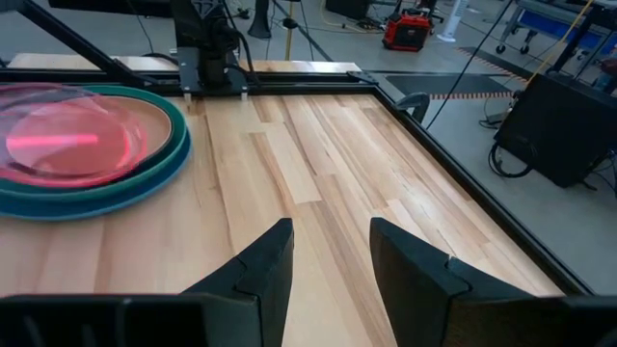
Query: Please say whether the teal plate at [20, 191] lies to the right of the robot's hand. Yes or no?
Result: No
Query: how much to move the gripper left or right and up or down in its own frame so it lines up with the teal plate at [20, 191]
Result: In the end effector's frame, pointing the fingers straight at the teal plate at [20, 191] calls for a shift of 12.5 inches left and 3.0 inches down.
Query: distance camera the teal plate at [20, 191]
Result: The camera's distance to the teal plate at [20, 191] comes out to 13.0 inches.
